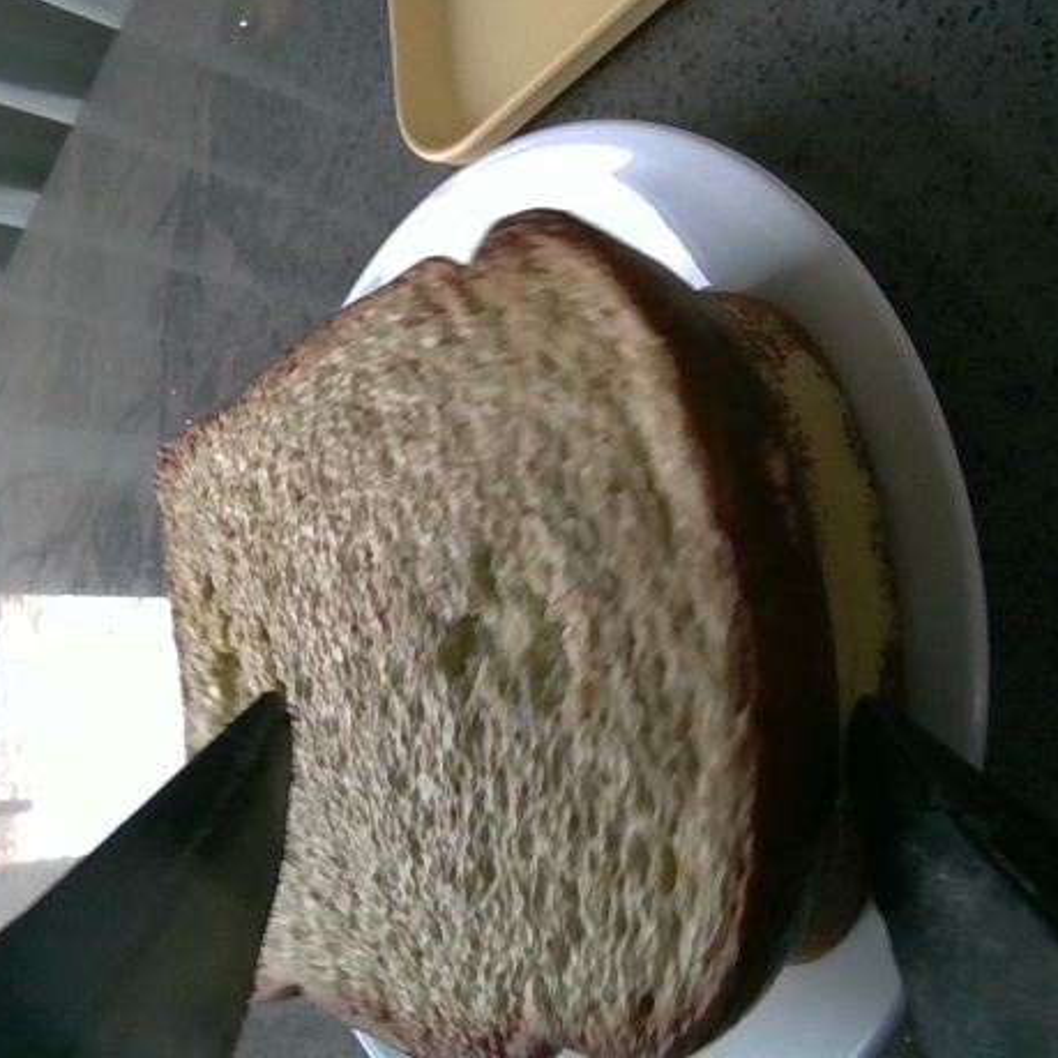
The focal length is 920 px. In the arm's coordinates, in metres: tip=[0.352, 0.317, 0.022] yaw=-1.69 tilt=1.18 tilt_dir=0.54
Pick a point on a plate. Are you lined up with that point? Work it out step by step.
Plate: at (676, 194)
Spot straight below the gripper: (588, 722)
Gap right in the picture ≈ -0.012 m, ignoring height (the point only appears right of the landing spot because of the viewpoint)
Gap up in the picture ≈ 0.091 m
Picture right, in the arm's axes = (cos(yaw), sin(yaw)) = (cos(-1.69), sin(-1.69)) = (-0.119, -0.993)
Picture up, in the arm's axes = (-sin(yaw), cos(yaw)) = (0.993, -0.119)
Move = gap right * picture right + gap up * picture up = -0.012 * (-0.119, -0.993) + 0.091 * (0.993, -0.119) = (0.092, 0.001) m
Goal = tip + move = (0.352, 0.317) + (0.092, 0.001) = (0.444, 0.318) m
Distance to move = sqrt(0.092^2 + 0.001^2) = 0.092 m
Lined up (within 0.02 m)? 0.092 >= 0.02, so no
